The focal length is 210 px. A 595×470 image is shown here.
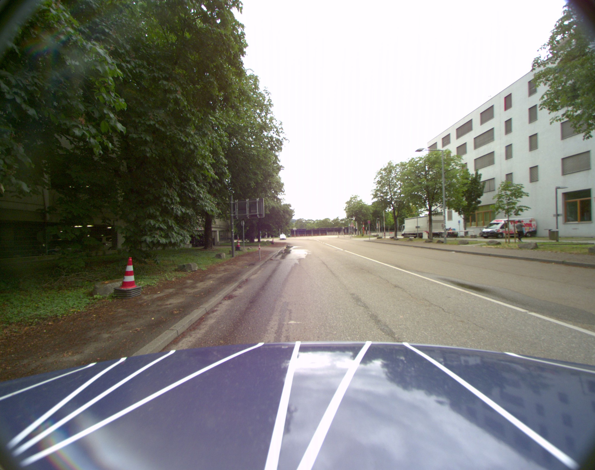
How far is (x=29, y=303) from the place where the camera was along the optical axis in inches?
185

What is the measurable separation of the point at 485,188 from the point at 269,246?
34617mm

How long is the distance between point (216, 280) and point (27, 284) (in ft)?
17.0

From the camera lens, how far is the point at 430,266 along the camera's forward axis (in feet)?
31.2

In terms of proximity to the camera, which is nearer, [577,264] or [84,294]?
[84,294]

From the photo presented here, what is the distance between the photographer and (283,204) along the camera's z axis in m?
35.6

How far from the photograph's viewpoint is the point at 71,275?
7.23 m

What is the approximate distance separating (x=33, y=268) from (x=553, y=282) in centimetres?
1830

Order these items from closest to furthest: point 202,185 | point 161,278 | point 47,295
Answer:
1. point 47,295
2. point 161,278
3. point 202,185

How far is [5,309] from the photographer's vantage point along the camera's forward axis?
4.37 m

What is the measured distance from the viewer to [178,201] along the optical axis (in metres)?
7.95

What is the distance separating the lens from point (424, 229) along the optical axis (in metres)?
31.8

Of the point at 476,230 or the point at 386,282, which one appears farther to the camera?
the point at 476,230

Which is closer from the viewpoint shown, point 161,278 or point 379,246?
point 161,278

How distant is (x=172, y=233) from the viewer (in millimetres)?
7117

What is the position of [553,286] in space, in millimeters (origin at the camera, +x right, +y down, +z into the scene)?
(6968, 1349, 5714)

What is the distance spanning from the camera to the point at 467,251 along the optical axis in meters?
13.1

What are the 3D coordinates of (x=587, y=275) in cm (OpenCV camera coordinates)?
(923, 123, 668)

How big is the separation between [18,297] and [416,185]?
27.3 m

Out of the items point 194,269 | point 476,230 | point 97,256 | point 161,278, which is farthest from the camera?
point 476,230

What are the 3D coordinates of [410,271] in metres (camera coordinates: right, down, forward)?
(4.53, 1.40, 8.46)

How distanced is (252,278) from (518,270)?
10.2 meters

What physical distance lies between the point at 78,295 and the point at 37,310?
1.01 m
